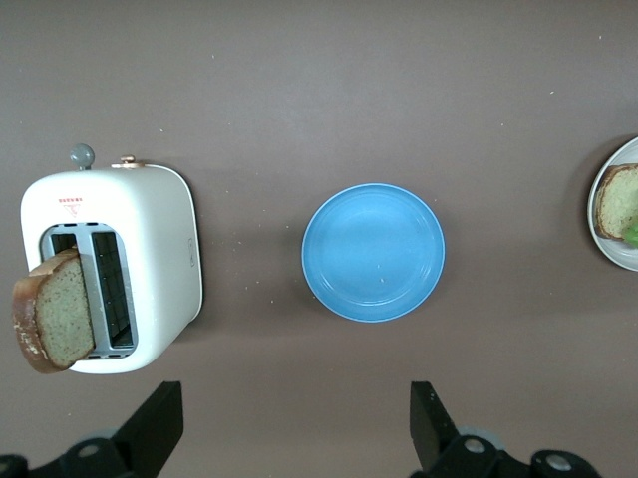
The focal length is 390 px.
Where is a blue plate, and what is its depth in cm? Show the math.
Location: (373, 249)
Opposite edges: (302, 252), (444, 252)
Size in the image = 444 − 302 = 142 px
Physical size ≈ 19.8 cm
Depth = focal length × physical size / size in the image = 390 × 19.8 / 142 = 54.4 cm
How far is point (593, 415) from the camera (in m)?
0.617
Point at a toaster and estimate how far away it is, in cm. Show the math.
Location: (127, 213)
Opposite edges: (102, 170), (128, 370)
Size in the image = √((128 − 102)² + (370 − 170)²) = 202 px
Physical size ≈ 21.8 cm
Depth = focal length × physical size / size in the image = 390 × 21.8 / 202 = 42.1 cm
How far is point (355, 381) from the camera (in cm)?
60.5
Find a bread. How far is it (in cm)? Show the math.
Location: (52, 316)
Opposite edges: (41, 264), (62, 369)
Size in the image = √((62 − 41)² + (369 − 264)²) = 107 px
Physical size ≈ 10.3 cm
Depth = focal length × physical size / size in the image = 390 × 10.3 / 107 = 37.5 cm
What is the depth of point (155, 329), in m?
0.420
